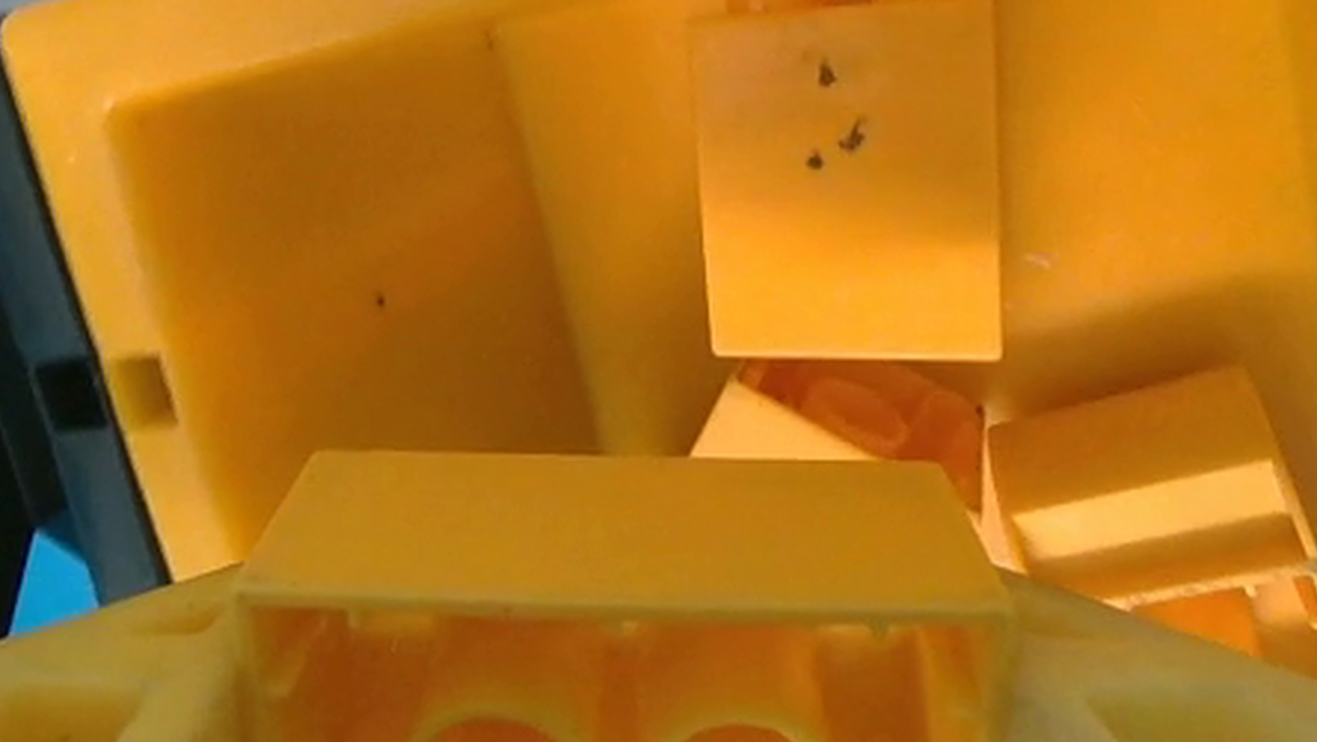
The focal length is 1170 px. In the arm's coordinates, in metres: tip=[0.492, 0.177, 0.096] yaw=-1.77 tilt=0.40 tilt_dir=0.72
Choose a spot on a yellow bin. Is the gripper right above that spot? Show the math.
Yellow bin: pixel (283, 206)
Going straight down, the gripper lands at: (619, 621)
Gap right in the picture ≈ -0.040 m
Gap up in the picture ≈ 0.028 m
Picture right, in the arm's axes = (cos(yaw), sin(yaw)) = (cos(-1.77), sin(-1.77)) = (-0.198, -0.980)
Picture up, in the arm's axes = (-sin(yaw), cos(yaw)) = (0.980, -0.198)
Move = gap right * picture right + gap up * picture up = -0.040 * (-0.198, -0.980) + 0.028 * (0.980, -0.198) = (0.035, 0.034) m
Target = tip + move = (0.492, 0.177) + (0.035, 0.034) = (0.527, 0.211) m
Length of the move = sqrt(0.035^2 + 0.034^2) = 0.049 m
Lined up (within 0.02 m)? 0.049 >= 0.02, so no
